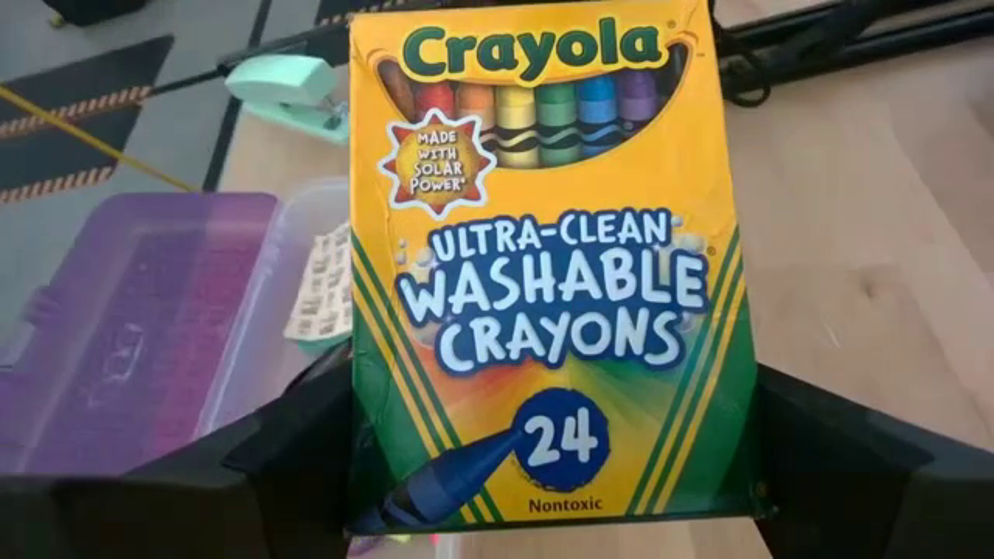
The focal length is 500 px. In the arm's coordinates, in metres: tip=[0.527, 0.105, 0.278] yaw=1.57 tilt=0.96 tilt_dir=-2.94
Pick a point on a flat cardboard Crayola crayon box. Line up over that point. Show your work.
Flat cardboard Crayola crayon box: pixel (544, 264)
Where the gripper would land: (547, 371)
Gap right in the image ≈ 0.006 m
Gap up in the image ≈ 0.007 m
Image right, in the arm's axes = (cos(yaw), sin(yaw)) = (cos(1.57), sin(1.57)) = (0.001, 1.000)
Image up, in the arm's axes = (-sin(yaw), cos(yaw)) = (-1.000, 0.001)
Move = gap right × image right + gap up × image up = 0.006 × (0.001, 1.000) + 0.007 × (-1.000, 0.001) = (-0.007, 0.006) m
New position = tip + move = (0.527, 0.105) + (-0.007, 0.006) = (0.520, 0.111) m
Length of the move = √((-0.007)² + 0.006²) = 0.009 m
Lined up to begin with (within 0.02 m)? 0.009 < 0.02, so yes
